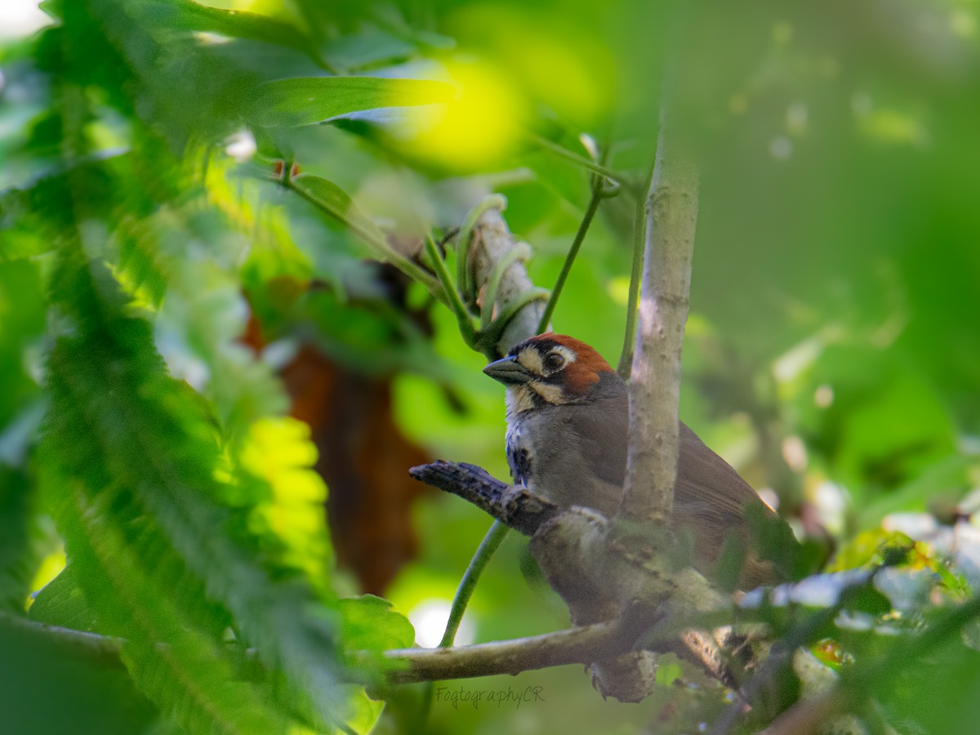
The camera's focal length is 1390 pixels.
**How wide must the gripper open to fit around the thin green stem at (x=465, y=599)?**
0.4cm

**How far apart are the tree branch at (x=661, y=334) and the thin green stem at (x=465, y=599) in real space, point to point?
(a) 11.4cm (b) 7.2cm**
a

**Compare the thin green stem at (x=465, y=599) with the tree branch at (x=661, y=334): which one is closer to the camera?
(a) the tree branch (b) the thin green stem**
a

